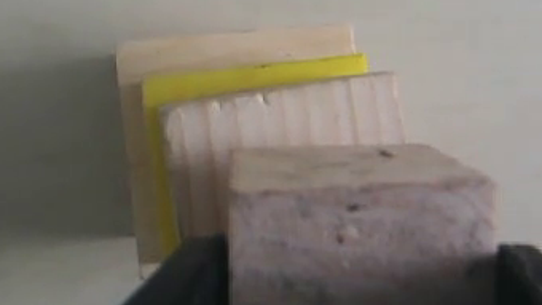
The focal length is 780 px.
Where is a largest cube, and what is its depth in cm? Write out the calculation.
Position in the image: (361, 246)
Opposite edges: (232, 304), (493, 301)
Span in the image = sqrt((493 - 232)^2 + (304 - 301)^2) = 261 px
Physical span: about 3.6 cm
Depth = focal length * physical span / span in the image = 780 * 3.6 / 261 = 10.8 cm
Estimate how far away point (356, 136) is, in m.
0.160
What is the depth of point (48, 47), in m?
0.317
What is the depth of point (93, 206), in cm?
32.3
